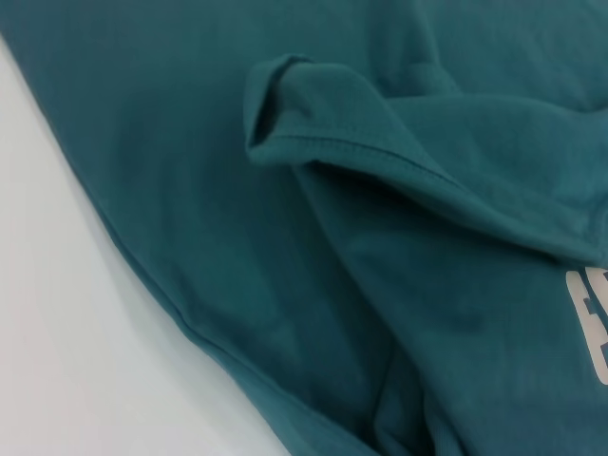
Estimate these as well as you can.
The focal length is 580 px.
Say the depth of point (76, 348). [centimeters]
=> 20.5 cm
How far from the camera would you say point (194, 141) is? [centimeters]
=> 25.6 cm
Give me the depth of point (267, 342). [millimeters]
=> 217 mm
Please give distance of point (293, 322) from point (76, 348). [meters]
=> 0.078 m
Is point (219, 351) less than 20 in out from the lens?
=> yes
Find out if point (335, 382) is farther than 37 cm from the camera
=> no
